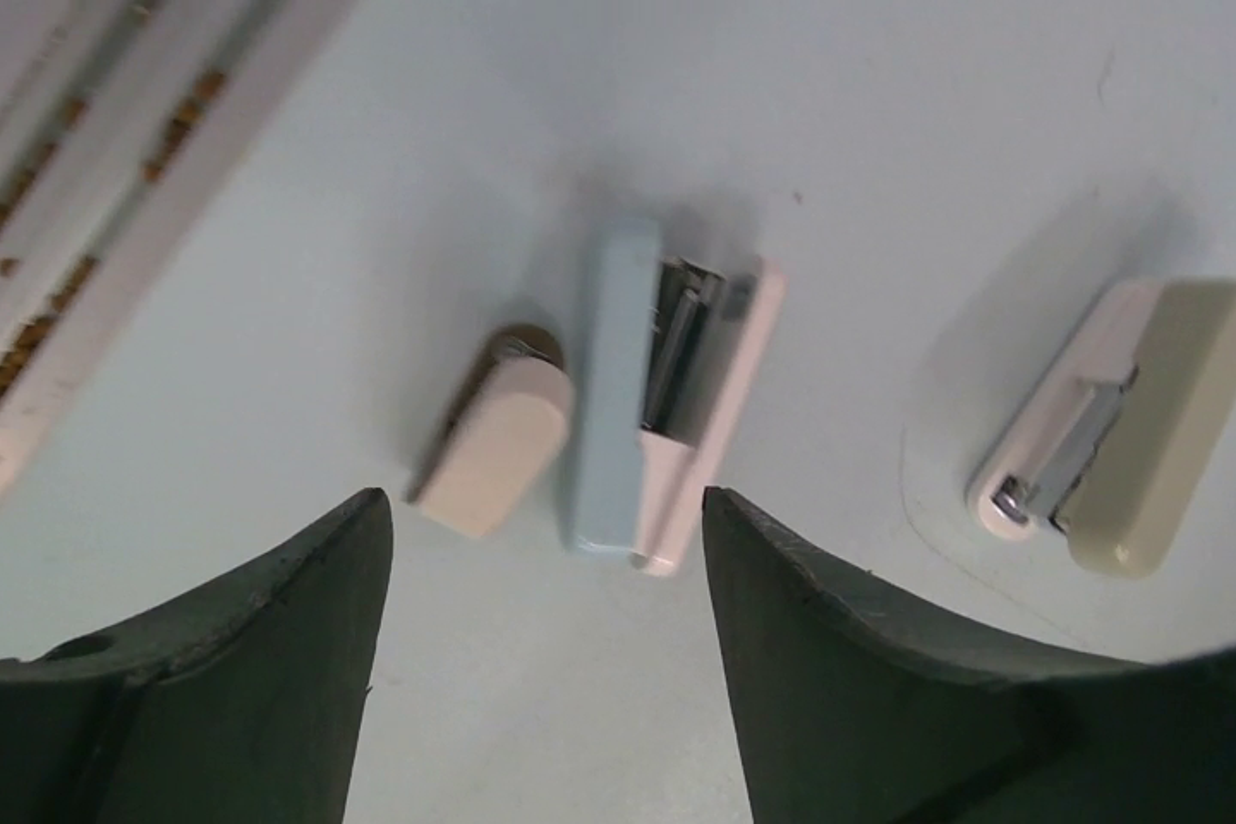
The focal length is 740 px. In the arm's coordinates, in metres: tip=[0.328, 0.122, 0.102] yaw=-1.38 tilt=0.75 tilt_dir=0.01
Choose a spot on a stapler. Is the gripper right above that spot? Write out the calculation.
Stapler: at (1092, 471)
Spot straight below the gripper: (519, 459)
Offset right in the picture ≈ 0.187 m
Offset up in the picture ≈ -0.014 m
Picture right, in the arm's axes = (cos(yaw), sin(yaw)) = (cos(-1.38), sin(-1.38)) = (0.190, -0.982)
Picture up, in the arm's axes = (-sin(yaw), cos(yaw)) = (0.982, 0.190)
Move = offset right * picture right + offset up * picture up = 0.187 * (0.190, -0.982) + (-0.014) * (0.982, 0.190) = (0.022, -0.186) m
Target = tip + move = (0.328, 0.122) + (0.022, -0.186) = (0.350, -0.064) m
Distance to move = sqrt(0.022^2 + (-0.186)^2) = 0.187 m
Lined up (within 0.02 m)? 0.187 >= 0.02, so no
